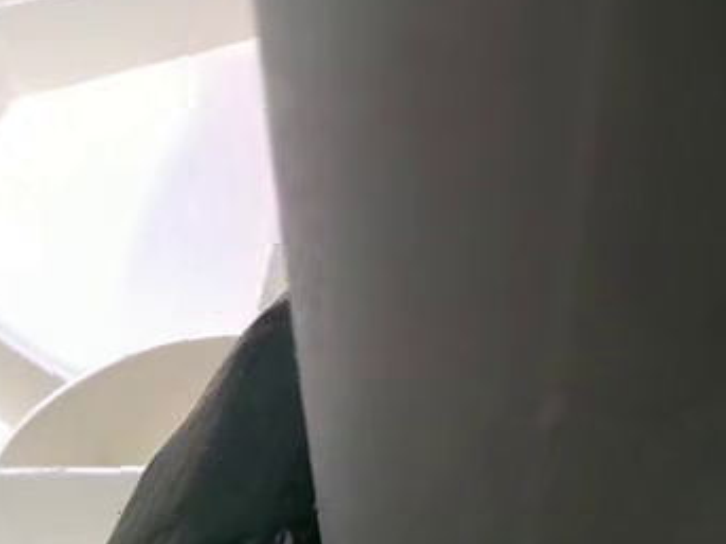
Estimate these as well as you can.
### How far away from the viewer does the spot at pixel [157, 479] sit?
67 mm

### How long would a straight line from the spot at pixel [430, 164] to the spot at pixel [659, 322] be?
16 mm

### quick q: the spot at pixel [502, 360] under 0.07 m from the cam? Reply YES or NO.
YES

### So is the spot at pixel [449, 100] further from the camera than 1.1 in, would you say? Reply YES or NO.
YES

